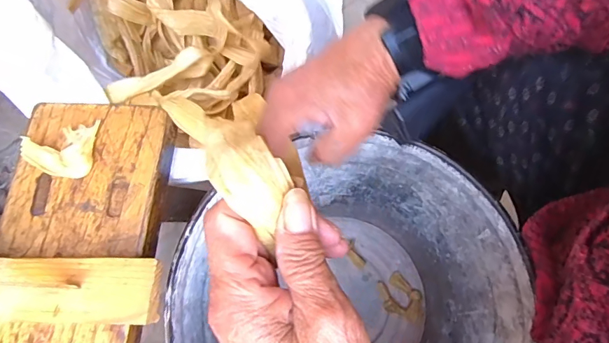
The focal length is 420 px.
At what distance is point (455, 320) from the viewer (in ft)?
1.661

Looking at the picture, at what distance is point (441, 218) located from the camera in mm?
459

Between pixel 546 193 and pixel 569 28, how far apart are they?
0.504 feet

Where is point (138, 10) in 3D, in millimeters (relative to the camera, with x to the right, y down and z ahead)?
(-224, -218, 566)

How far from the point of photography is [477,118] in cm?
39.7

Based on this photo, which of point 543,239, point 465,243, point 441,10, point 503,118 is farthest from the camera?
point 465,243

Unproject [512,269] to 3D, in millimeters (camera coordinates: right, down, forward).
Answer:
(177, 83, 356)

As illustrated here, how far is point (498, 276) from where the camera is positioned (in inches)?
15.08

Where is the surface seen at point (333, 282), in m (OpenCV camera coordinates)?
(0.013, 0.048, 0.182)

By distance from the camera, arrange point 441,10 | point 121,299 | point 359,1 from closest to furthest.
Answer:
point 441,10 < point 121,299 < point 359,1

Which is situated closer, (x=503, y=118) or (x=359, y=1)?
(x=503, y=118)

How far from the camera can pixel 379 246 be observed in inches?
27.10

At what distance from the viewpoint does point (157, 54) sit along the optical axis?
63.1cm

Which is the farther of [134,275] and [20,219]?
[20,219]

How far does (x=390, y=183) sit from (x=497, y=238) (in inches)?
5.54

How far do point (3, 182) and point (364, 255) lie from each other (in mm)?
658

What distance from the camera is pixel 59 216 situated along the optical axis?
0.335 metres

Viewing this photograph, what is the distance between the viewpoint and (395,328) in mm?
644

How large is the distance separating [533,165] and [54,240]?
39.7 cm

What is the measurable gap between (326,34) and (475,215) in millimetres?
263

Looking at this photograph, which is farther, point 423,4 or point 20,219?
point 20,219

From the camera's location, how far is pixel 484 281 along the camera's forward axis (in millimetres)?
420

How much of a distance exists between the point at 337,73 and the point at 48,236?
0.848ft
